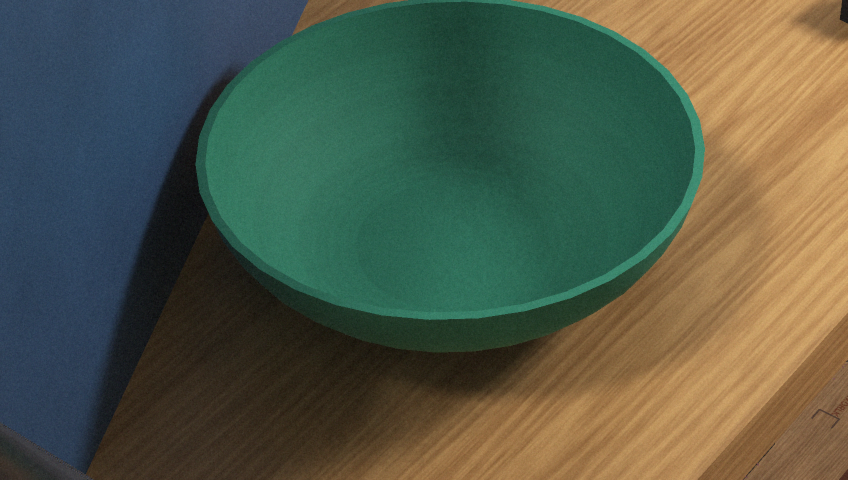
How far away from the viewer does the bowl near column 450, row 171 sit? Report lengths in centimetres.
65.6
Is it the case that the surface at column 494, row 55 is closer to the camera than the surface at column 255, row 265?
nope
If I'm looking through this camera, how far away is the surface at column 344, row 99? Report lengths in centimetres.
65.8
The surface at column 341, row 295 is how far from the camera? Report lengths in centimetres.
61.1
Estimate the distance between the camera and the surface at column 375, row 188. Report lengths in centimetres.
65.0
